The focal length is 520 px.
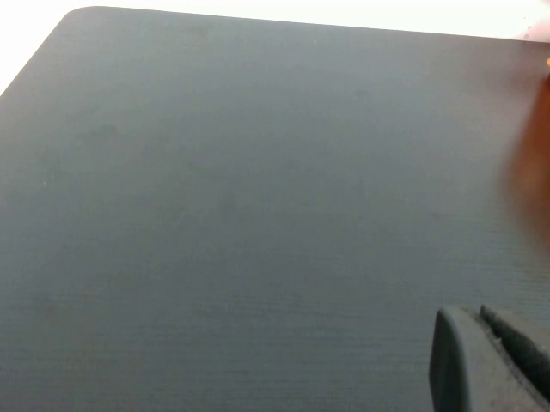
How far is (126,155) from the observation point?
0.36 m

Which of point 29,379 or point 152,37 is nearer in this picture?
point 29,379

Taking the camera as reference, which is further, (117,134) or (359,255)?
(117,134)

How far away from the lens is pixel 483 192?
36.5cm

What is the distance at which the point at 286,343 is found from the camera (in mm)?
256

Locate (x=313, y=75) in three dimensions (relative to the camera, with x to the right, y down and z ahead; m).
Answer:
(0.038, -0.127, 0.480)

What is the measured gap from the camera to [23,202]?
1.033ft

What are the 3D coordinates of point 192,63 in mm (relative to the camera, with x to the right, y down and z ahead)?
(-72, -136, 474)

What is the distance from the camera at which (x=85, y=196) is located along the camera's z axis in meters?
0.33

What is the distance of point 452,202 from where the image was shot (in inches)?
13.89

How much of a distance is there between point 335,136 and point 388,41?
208mm

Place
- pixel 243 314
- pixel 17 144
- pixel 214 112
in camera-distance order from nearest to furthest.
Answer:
pixel 243 314
pixel 17 144
pixel 214 112

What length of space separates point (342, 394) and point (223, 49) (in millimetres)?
368

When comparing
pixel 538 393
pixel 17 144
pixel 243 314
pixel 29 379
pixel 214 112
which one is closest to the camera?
pixel 538 393

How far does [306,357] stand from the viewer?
0.824 feet

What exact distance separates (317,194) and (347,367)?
0.427 feet

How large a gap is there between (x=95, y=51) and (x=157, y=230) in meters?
0.25

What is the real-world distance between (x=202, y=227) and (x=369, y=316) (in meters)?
0.11

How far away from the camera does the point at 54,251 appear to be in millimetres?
287

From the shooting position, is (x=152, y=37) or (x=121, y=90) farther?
(x=152, y=37)

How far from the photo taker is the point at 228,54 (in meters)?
0.49

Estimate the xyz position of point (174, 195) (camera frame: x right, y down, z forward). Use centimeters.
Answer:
(-6.2, -1.1, 33.3)

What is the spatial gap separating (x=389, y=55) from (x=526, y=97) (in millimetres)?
134
